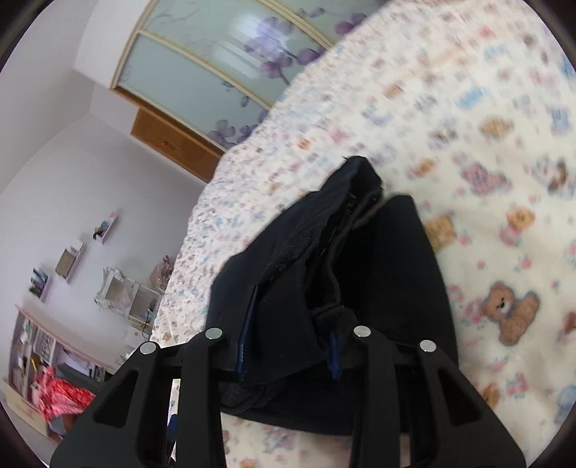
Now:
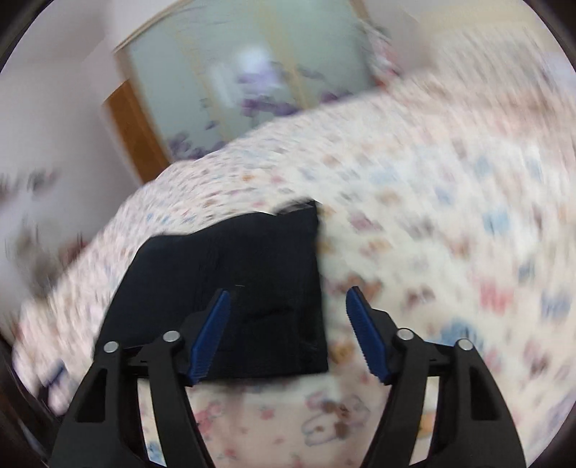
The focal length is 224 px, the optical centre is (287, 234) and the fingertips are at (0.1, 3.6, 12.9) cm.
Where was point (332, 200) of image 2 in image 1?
[421, 146]
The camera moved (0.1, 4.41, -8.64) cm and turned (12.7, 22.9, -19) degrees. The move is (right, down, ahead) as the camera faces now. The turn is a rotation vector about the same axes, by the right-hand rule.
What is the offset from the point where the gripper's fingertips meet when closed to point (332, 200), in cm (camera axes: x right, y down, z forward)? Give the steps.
In image 1: (421, 146)
Lens distortion: too large to triangulate
Depth ≈ 33.9 cm
Right of the camera ≈ 6.9 cm
Down from the camera ≈ -5.3 cm
Offset = (right, down, depth) - fingertips = (6.9, -5.3, 33.9) - (0.1, 3.6, 12.9) = (6.8, -8.9, 21.0) cm
Between the fingers? no
